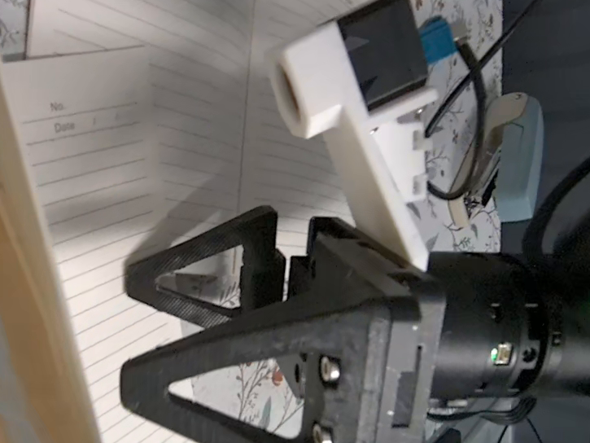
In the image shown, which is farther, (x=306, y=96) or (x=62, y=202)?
(x=62, y=202)

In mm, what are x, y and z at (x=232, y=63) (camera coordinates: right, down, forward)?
(-38, -81, 309)

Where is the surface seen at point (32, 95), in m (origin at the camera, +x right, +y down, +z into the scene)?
(-0.107, -0.048, 0.210)

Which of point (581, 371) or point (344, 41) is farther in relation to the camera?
point (581, 371)

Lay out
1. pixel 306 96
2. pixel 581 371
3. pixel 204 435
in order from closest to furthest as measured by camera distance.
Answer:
1. pixel 204 435
2. pixel 306 96
3. pixel 581 371

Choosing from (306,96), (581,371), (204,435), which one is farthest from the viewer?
(581,371)

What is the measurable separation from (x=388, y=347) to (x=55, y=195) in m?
0.147

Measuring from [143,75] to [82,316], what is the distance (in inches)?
4.36

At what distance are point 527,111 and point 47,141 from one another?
52.3 cm

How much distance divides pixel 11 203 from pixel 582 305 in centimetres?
18.7

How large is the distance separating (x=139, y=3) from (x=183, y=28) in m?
0.029

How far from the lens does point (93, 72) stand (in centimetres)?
23.5

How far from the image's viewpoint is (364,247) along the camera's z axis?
21.1 cm

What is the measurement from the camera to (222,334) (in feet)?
0.530

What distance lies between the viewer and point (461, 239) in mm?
605

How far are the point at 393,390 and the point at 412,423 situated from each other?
0.017 meters

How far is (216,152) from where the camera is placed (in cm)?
30.1

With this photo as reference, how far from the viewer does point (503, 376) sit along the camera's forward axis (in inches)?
8.39

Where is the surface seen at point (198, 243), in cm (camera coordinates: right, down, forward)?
(-4.7, 1.0, 25.6)

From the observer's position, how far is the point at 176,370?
161 millimetres

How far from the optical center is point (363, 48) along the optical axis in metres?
0.192

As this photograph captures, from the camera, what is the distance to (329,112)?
19.2 cm
